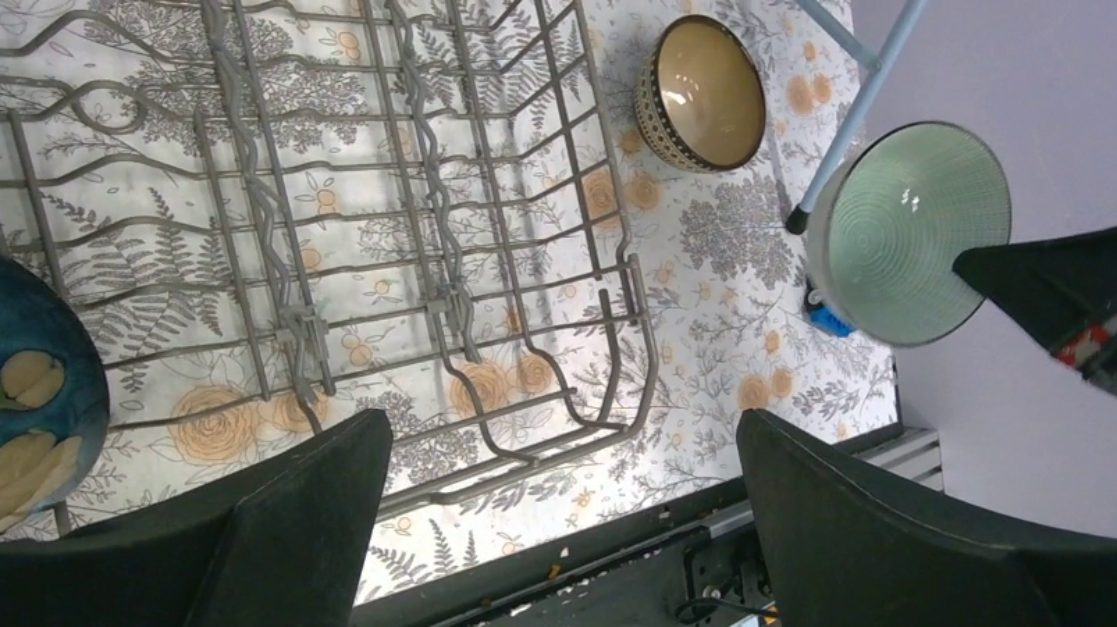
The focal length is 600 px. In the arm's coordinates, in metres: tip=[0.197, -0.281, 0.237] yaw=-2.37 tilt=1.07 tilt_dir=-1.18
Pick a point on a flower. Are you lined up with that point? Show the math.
Flower: pixel (214, 437)
Going straight down, the gripper lands at: (341, 398)
Offset right in the picture ~ -0.061 m
Offset up in the picture ~ -0.019 m
Picture right, in the arm's axes = (cos(yaw), sin(yaw)) = (cos(-2.37), sin(-2.37)) = (-0.717, -0.697)
Picture up, in the arm's axes = (-sin(yaw), cos(yaw)) = (0.697, -0.717)
Move = offset right * picture right + offset up * picture up = -0.061 * (-0.717, -0.697) + (-0.019) * (0.697, -0.717) = (0.030, 0.056) m
New position = tip + move = (0.197, -0.281) + (0.030, 0.056) = (0.227, -0.225) m
Length of the move = sqrt(0.030**2 + 0.056**2) = 0.064 m
Lined up (within 0.02 m)? 0.064 >= 0.02, so no
